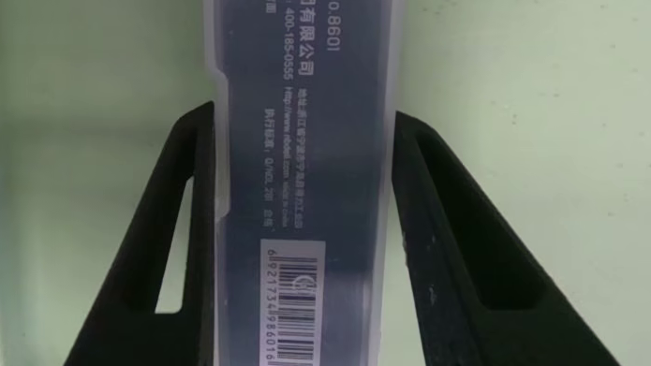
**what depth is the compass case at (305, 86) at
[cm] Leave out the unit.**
13.2

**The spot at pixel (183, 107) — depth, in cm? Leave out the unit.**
13.4

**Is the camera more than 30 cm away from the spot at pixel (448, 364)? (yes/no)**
no

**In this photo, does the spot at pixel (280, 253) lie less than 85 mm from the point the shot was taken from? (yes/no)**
no

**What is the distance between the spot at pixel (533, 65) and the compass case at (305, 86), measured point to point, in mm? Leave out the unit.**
49

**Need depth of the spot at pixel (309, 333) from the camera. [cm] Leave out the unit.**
15.0

